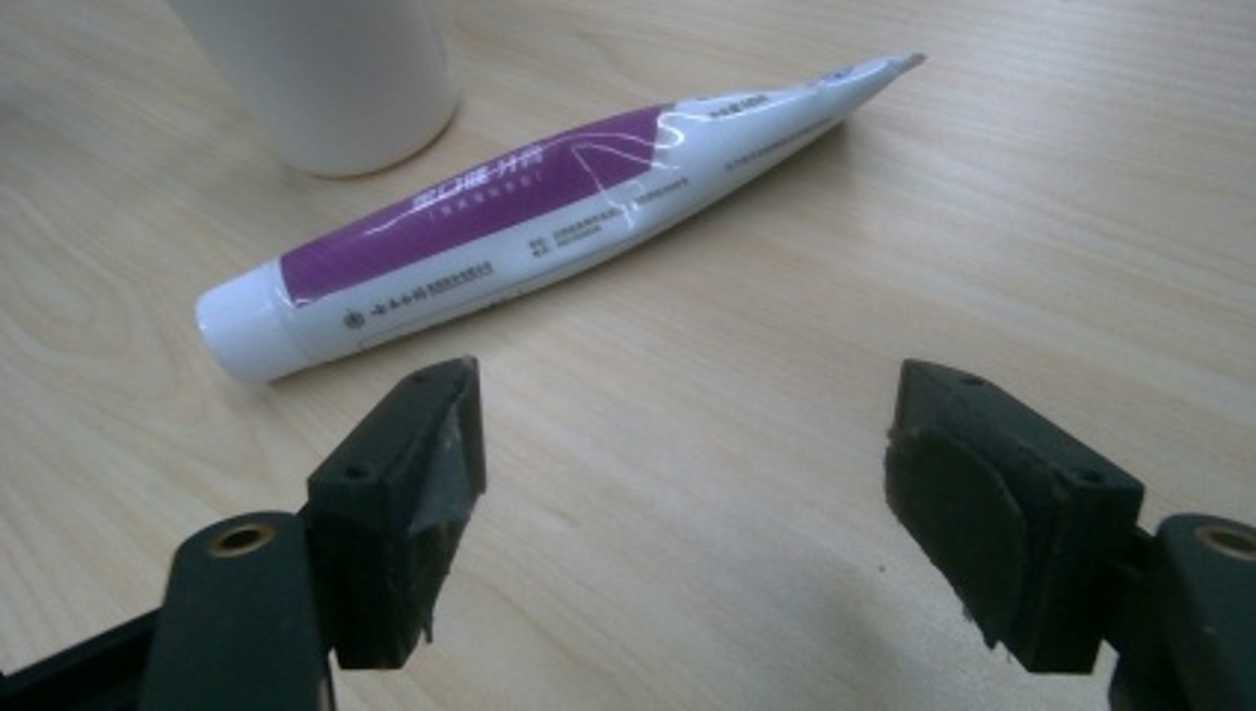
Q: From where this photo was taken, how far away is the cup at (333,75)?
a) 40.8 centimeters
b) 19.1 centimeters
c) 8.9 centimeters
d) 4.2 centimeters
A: b
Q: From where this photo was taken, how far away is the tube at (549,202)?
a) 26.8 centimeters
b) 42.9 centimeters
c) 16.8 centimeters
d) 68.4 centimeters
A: c
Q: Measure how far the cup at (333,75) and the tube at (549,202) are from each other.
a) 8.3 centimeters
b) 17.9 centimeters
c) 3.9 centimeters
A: a
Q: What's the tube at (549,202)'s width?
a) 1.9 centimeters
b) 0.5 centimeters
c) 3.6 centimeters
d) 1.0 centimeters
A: c
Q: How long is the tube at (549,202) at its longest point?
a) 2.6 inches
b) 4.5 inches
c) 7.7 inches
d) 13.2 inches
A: c
